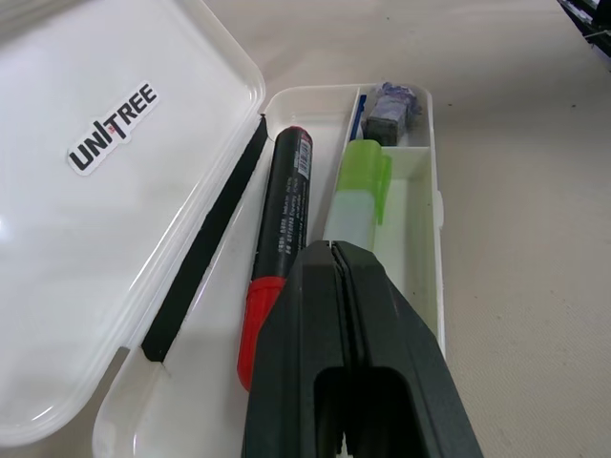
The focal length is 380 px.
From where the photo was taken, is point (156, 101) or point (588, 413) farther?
point (156, 101)

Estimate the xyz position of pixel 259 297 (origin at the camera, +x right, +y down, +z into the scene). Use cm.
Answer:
(-1.6, 2.3, 13.1)

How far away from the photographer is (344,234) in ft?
0.450

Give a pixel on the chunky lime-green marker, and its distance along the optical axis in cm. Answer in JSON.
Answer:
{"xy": [360, 191], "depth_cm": 15.1}

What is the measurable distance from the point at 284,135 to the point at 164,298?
9.9 cm

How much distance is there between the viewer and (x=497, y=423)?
0.108 m

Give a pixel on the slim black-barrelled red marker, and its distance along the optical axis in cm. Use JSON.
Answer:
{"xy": [278, 239], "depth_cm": 14.6}

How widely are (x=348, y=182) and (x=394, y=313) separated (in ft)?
0.312

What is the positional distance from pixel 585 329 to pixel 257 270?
0.113 m

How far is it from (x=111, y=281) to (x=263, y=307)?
0.055 m

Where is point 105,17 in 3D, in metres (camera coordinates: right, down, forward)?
(-0.087, -0.093, 0.162)

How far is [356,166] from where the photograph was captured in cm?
16.1

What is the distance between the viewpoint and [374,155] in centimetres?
16.6

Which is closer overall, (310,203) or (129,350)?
(129,350)

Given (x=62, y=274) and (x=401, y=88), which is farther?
(x=401, y=88)

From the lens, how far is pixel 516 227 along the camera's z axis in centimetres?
15.5

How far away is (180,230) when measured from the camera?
157mm

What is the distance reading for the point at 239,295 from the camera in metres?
0.148

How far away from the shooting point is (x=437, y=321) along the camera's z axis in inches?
4.87
